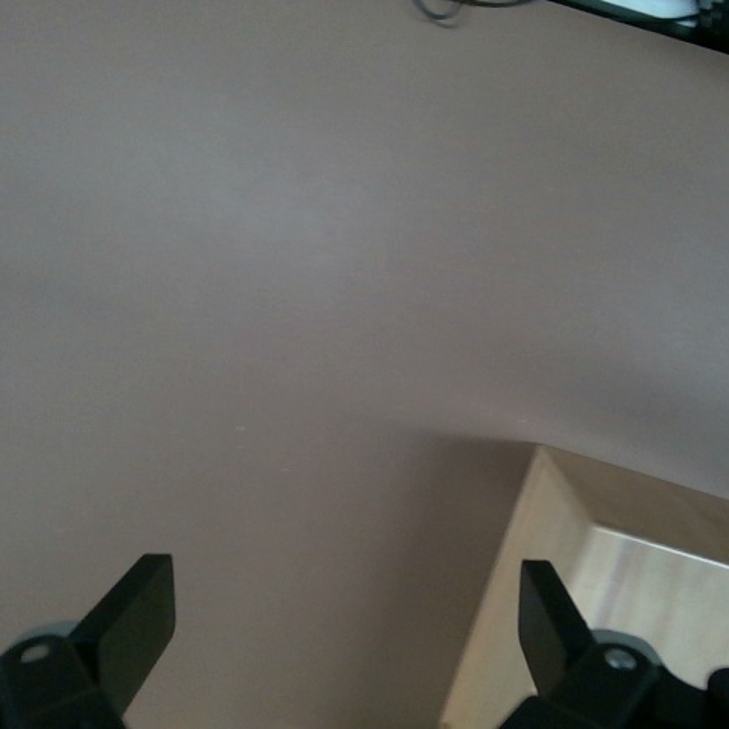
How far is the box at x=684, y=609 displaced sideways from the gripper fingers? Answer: right by 221 millimetres
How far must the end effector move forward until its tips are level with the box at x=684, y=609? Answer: approximately 237 millimetres
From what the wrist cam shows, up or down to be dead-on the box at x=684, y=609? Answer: down
